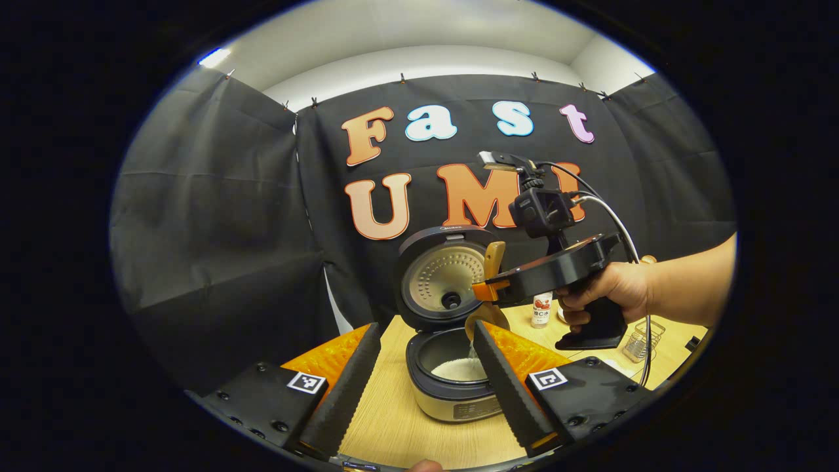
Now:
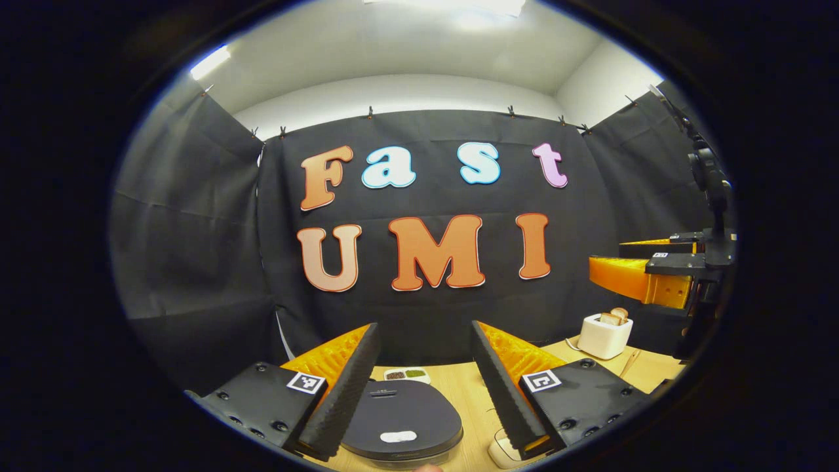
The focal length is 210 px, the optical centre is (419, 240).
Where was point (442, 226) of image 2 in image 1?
[486, 171]
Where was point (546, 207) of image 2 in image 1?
[577, 158]
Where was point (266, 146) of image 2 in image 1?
[299, 116]
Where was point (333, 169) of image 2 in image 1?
[375, 127]
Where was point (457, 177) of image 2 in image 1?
[495, 130]
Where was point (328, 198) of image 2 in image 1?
[373, 152]
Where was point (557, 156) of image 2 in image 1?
[582, 116]
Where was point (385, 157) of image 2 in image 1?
[425, 114]
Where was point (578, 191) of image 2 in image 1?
[604, 147]
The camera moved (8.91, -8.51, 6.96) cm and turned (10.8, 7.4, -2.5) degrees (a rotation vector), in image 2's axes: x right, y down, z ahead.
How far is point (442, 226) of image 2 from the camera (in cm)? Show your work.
Match in image 1: (486, 171)
Lens distortion: too large to triangulate
Depth by eye ≈ 77.9 cm
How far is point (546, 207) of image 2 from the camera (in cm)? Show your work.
Match in image 1: (577, 158)
Lens distortion: too large to triangulate
Depth by eye ≈ 77.5 cm
